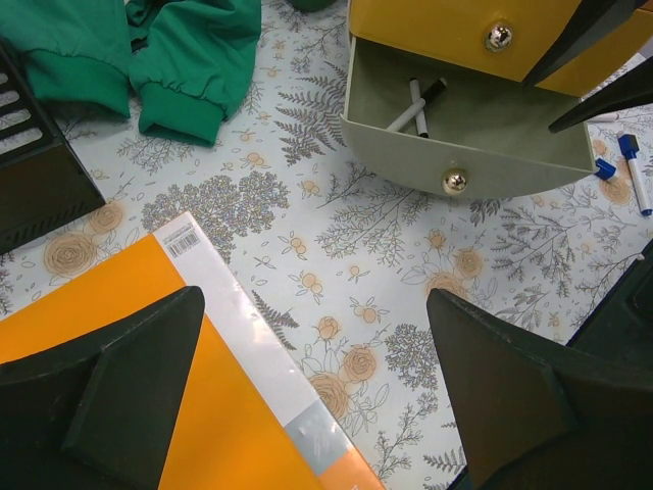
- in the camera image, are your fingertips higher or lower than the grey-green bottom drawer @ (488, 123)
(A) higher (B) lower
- B
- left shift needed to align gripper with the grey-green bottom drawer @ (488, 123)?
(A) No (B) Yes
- A
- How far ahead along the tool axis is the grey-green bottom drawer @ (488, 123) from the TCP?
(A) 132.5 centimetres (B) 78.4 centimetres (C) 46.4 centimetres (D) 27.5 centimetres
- D
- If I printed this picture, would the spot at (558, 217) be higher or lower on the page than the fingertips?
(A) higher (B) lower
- A
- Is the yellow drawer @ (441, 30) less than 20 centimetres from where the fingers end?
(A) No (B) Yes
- A
